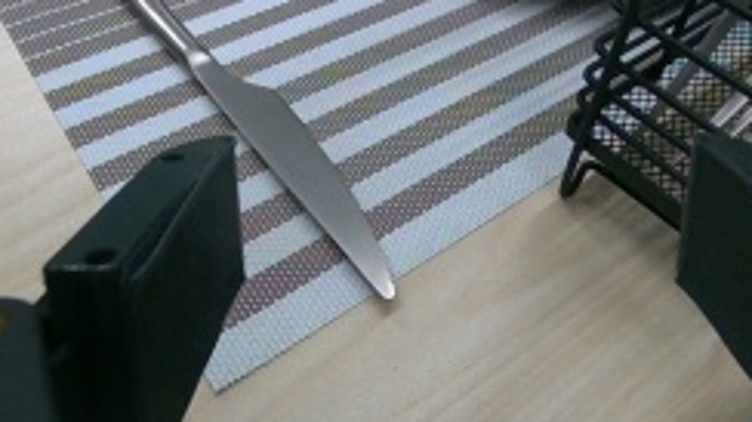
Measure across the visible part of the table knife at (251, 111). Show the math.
True size ≈ 1.8 cm
Endpoints: (234, 126), (272, 94)
Size in pixels = √((272 − 234)² + (126 − 94)²) = 50 px
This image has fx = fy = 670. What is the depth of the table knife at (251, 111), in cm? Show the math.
Depth = focal length × true size ÷ size in pixels = 670 × 1.8 ÷ 50 = 24.1 cm
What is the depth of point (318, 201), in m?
0.213
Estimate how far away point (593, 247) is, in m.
0.214
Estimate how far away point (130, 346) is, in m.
0.066
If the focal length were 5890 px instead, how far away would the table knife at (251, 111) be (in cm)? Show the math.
Depth = focal length × true size ÷ size in pixels = 5890 × 1.8 ÷ 50 = 212.0 cm
